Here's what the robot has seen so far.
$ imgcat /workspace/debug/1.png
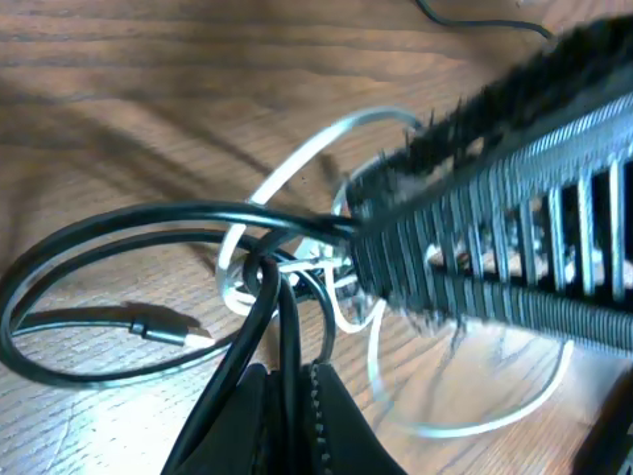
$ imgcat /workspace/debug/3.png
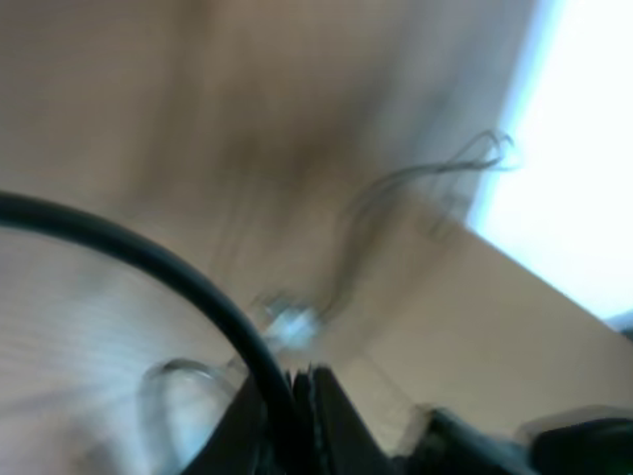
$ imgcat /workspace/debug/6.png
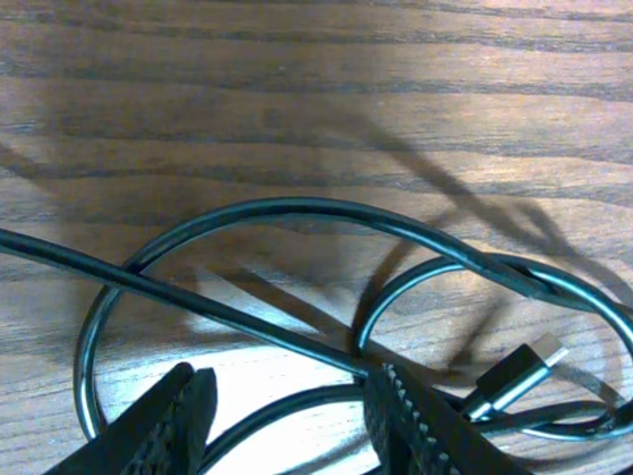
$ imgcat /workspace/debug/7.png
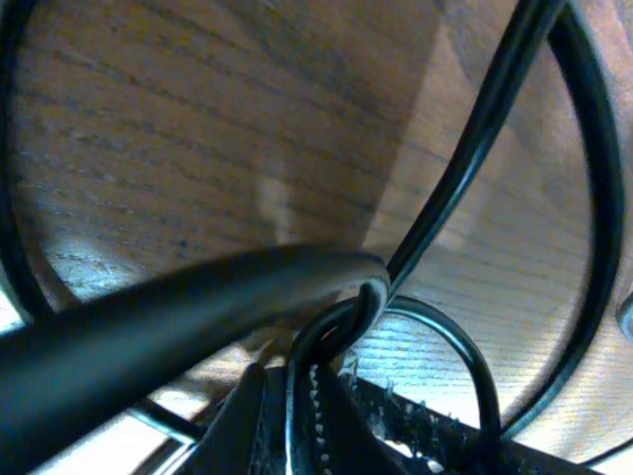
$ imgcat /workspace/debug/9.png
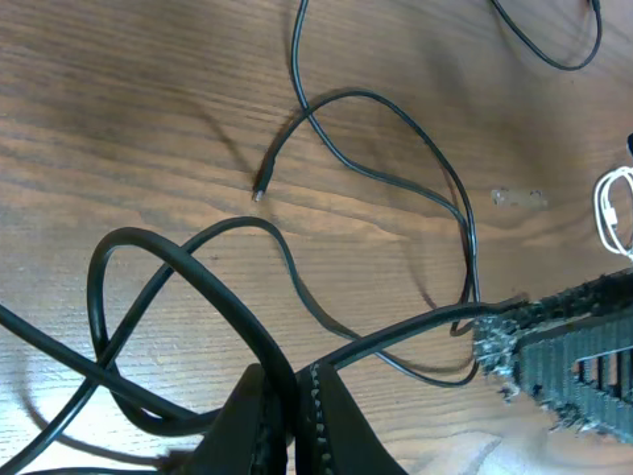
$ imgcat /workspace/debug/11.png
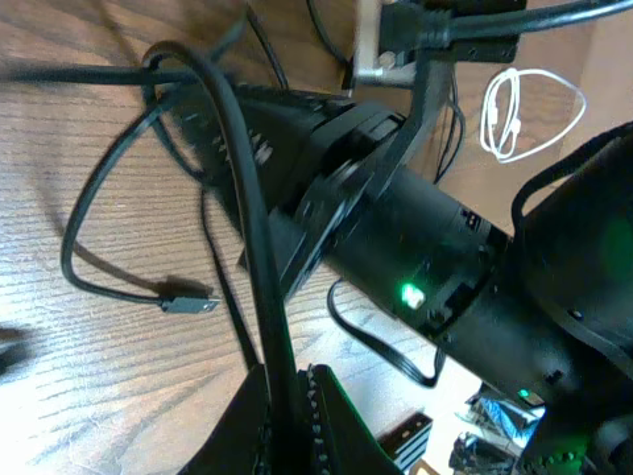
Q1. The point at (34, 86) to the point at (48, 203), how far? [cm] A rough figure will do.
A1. 5 cm

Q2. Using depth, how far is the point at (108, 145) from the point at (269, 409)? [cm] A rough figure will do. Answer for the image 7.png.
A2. 5 cm

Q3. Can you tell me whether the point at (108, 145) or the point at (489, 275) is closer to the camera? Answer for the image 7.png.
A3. the point at (108, 145)

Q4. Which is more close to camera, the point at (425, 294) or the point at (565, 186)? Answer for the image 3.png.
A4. the point at (565, 186)

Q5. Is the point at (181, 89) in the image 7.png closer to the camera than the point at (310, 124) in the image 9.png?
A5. yes

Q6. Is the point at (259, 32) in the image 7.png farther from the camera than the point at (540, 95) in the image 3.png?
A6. no

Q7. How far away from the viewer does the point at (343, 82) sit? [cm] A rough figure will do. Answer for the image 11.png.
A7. 32 cm

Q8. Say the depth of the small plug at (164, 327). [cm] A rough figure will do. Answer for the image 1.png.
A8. 18 cm

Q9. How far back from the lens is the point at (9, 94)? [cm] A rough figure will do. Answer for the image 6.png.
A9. 9 cm

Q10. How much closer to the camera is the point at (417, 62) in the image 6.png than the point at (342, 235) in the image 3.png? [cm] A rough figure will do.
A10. 32 cm

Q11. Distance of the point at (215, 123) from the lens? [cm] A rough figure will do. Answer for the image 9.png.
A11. 28 cm

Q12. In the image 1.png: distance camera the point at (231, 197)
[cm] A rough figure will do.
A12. 21 cm

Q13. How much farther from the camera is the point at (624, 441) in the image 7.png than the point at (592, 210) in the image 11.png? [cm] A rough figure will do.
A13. 22 cm

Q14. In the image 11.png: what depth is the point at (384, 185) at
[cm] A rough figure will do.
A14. 16 cm

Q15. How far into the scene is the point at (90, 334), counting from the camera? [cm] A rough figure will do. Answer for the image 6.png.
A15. 10 cm

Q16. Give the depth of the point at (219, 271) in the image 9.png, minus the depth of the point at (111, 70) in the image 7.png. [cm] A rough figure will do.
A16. 22 cm

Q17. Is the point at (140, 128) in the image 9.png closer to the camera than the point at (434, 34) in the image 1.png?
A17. yes

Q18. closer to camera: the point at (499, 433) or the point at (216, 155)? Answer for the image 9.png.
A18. the point at (216, 155)

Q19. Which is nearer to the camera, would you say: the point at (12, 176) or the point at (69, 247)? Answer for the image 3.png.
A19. the point at (12, 176)

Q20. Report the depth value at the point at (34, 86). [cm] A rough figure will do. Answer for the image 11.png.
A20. 18 cm

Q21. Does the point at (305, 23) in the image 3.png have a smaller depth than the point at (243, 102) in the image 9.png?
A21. yes

